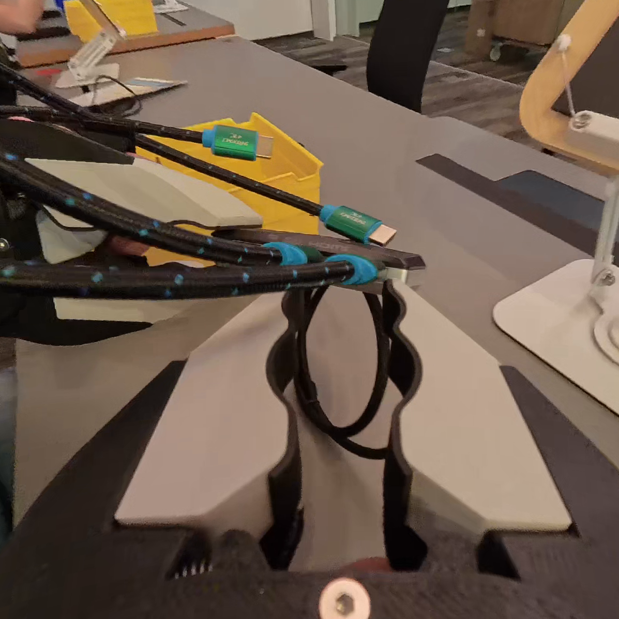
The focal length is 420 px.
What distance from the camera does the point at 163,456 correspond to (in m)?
0.074

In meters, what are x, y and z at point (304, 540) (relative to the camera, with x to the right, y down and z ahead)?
(-0.002, 0.148, 0.263)

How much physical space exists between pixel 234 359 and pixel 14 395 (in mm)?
431

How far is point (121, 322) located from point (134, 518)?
149 mm

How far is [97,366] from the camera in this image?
0.401 metres

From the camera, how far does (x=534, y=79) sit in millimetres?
330

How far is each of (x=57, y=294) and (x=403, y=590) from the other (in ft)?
0.273

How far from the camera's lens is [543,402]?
8.0 cm

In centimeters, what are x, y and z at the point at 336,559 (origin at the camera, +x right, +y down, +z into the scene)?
(1.8, 15.4, 25.2)

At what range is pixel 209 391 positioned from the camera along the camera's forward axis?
87 mm

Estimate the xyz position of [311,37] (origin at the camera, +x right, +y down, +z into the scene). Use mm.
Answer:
(52, -3152, 4951)

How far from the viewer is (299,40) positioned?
4.900 meters

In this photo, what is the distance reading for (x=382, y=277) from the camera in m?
0.143

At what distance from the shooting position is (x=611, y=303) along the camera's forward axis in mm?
377

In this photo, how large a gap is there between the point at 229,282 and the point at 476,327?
33.8cm

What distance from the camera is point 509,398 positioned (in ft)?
0.267

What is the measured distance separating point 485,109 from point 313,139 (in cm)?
254.5
